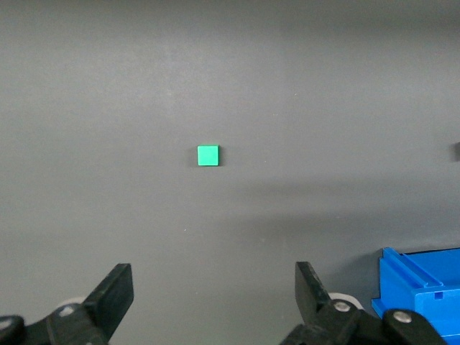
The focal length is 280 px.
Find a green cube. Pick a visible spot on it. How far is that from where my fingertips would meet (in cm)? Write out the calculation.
Where the fingertips would meet: pixel (214, 280), depth ≈ 16.4 cm
Green cube: pixel (208, 152), depth ≈ 50.3 cm
Ahead = object depth − fingertip depth = 50.3 − 16.4 = 33.9 cm
Right of the fingertips ≈ -3.2 cm
Down from the fingertips ≈ -10.3 cm
Straight-line distance = √(ahead² + right² + down²) = √(33.9² + (-3.2)² + (-10.3)²) = 35.6 cm
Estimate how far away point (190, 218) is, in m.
0.561
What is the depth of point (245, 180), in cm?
54.5
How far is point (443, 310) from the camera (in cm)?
58.8
